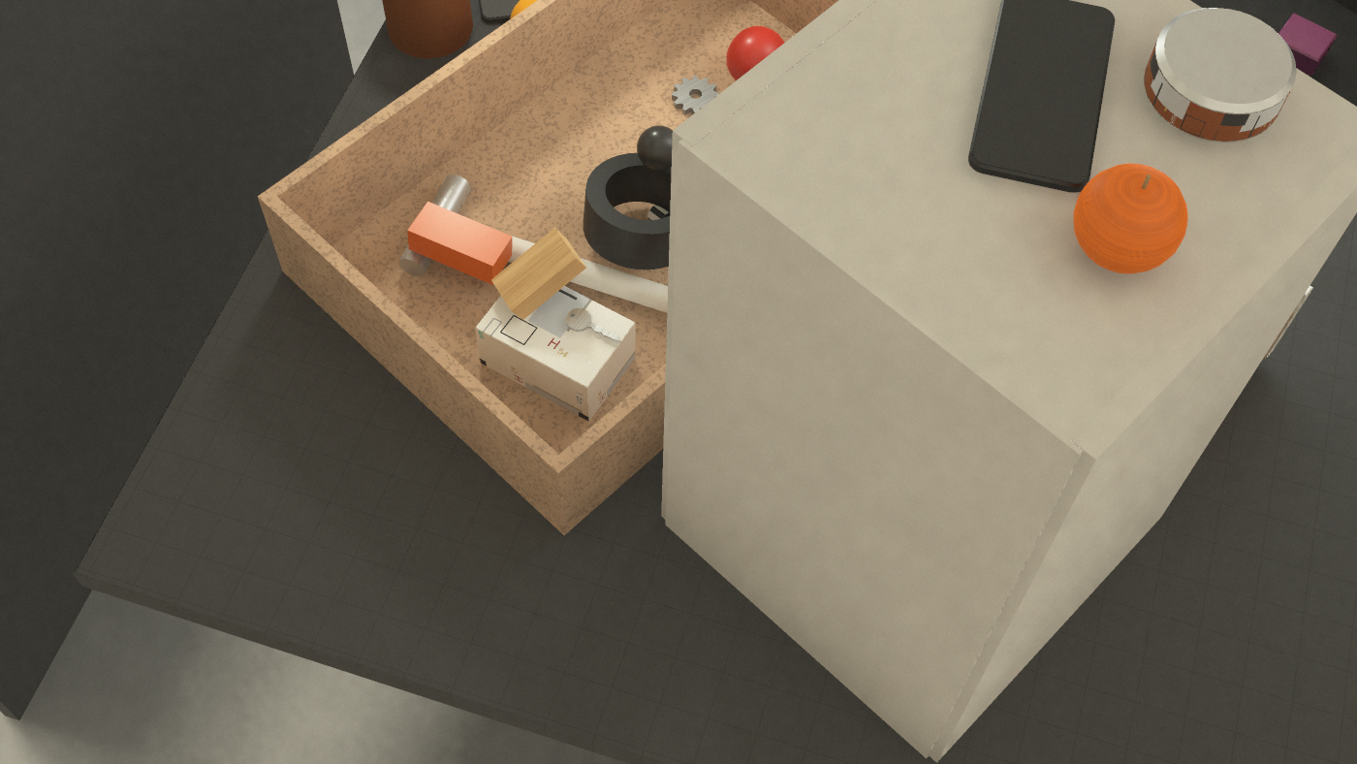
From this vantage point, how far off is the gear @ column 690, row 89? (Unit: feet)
That's 5.5 feet.

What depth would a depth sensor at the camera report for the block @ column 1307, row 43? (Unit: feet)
I'd say 3.8 feet.

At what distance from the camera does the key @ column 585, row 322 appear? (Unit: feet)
4.8 feet from the camera.

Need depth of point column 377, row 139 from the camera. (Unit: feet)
About 5.0 feet.

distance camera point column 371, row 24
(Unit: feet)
Maybe 8.4 feet.

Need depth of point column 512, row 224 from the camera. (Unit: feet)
About 5.2 feet.

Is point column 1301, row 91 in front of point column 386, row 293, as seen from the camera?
Yes

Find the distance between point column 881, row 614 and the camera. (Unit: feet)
3.9 feet, roughly.

